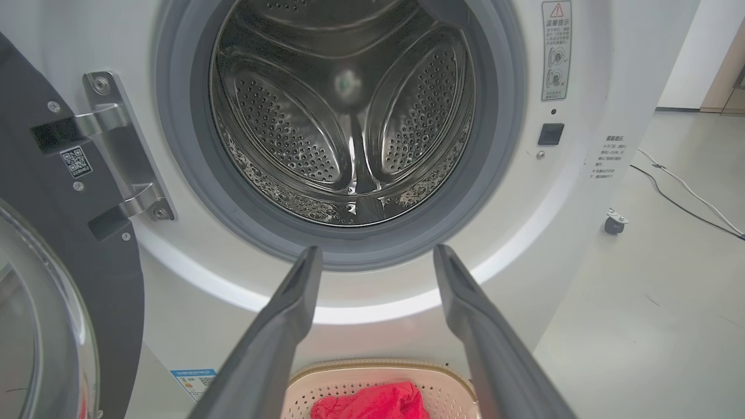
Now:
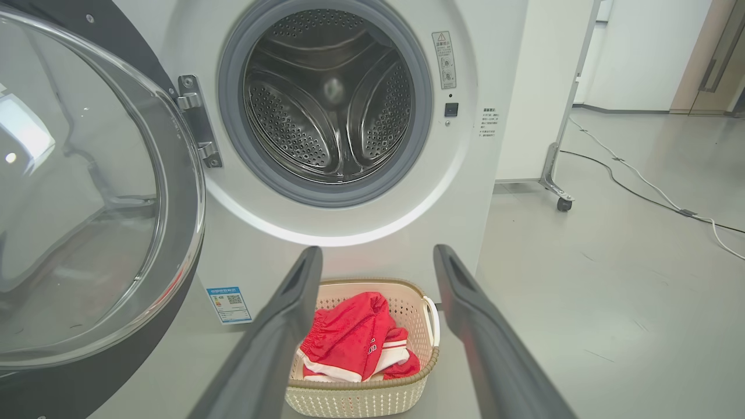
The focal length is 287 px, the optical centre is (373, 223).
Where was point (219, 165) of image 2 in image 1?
[169, 217]
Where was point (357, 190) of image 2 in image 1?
[383, 245]
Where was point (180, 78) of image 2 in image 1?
[87, 77]
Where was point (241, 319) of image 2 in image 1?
hidden
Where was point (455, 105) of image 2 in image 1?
[558, 127]
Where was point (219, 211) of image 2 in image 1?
[175, 281]
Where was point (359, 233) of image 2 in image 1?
[386, 305]
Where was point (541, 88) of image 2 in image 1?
hidden
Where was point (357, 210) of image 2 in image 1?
[384, 275]
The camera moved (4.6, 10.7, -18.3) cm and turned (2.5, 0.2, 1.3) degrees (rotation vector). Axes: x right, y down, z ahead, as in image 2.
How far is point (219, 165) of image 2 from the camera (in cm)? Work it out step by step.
Same point in image 1: (169, 217)
Lens distortion: small
With the camera's turn undone = (169, 217) rotated by (-2.5, -0.2, -1.3) degrees = (167, 234)
Parallax in y = 234 - 165 = 69 px
Pixels from centre = 234 - 223 = 11 px
Depth = (focal length * move down - pixels from centre * move ahead) / parallax = (287 * 10.7 - 11 * (-18.3)) / 69 = (3070.9 - (-201.3)) / 69 = 3272.2 / 69 = 47.4 cm
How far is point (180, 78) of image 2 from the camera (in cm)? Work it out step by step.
Same point in image 1: (87, 77)
Lens distortion: too large to triangulate
Depth ~ 40.0 cm
